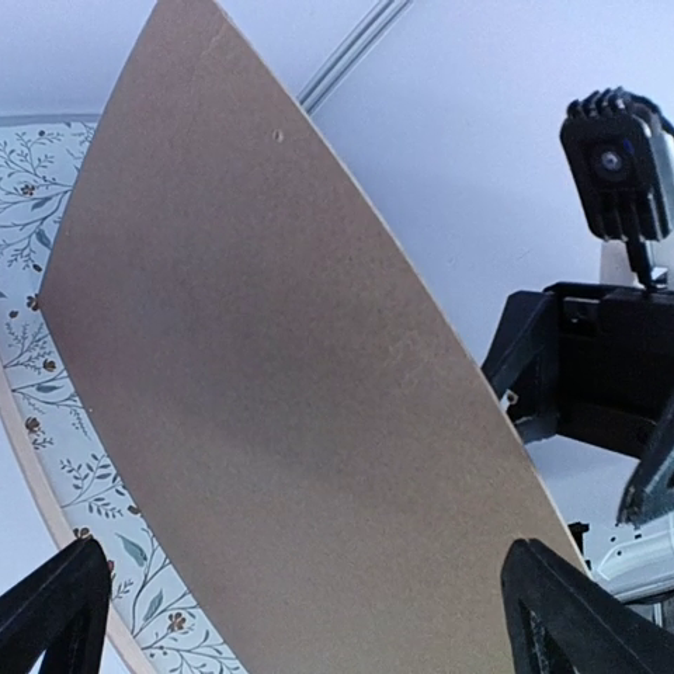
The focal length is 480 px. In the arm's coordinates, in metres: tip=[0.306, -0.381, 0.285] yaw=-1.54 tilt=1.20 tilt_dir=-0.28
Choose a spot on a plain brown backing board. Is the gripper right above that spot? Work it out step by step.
Plain brown backing board: at (319, 457)
Where the gripper would land: (65, 596)
Offset right in the image ~ 0.062 m
Offset up in the image ~ 0.065 m
Image right, in the arm's axes = (cos(yaw), sin(yaw)) = (cos(-1.54), sin(-1.54)) = (0.031, -1.000)
Image up, in the arm's axes = (-sin(yaw), cos(yaw)) = (1.000, 0.031)
Move = offset right * image right + offset up * image up = 0.062 * (0.031, -1.000) + 0.065 * (1.000, 0.031) = (0.067, -0.060) m
Target = tip + move = (0.306, -0.381) + (0.067, -0.060) = (0.373, -0.441) m
Distance to move = sqrt(0.067**2 + (-0.060)**2) = 0.090 m
Lined up (within 0.02 m)? 0.090 >= 0.02, so no
